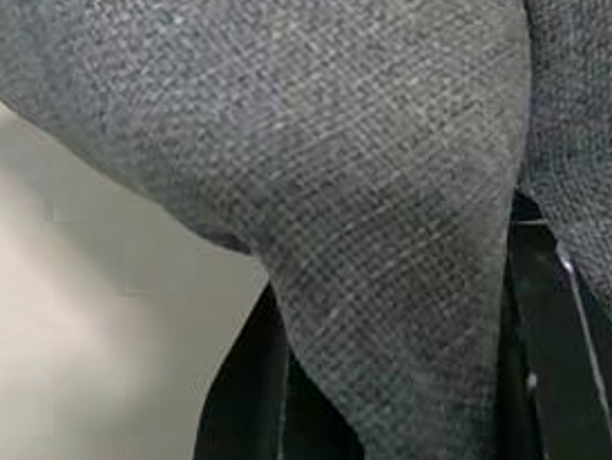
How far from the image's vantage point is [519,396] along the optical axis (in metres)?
0.07

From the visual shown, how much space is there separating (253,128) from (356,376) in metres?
0.02

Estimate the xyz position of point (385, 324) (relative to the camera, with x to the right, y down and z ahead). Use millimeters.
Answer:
(6, 7, 68)

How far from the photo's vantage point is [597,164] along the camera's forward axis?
92mm

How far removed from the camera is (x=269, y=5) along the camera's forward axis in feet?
0.22

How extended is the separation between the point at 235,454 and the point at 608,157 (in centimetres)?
4.9

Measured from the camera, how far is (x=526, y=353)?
70mm

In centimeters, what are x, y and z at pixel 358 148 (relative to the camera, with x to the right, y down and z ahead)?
(0.4, -0.6, 6.4)

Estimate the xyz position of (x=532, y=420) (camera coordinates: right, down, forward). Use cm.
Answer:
(1.7, 1.4, 6.8)

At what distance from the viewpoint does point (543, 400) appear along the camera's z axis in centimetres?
6.8

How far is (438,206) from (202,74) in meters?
0.02

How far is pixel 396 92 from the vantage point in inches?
2.57

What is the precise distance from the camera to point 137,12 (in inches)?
2.78

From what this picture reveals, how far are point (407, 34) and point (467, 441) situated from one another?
0.102 ft

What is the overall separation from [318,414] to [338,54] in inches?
1.05

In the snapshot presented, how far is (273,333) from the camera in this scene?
0.07 m

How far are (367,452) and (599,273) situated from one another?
3.5 cm

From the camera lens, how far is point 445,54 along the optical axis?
67mm
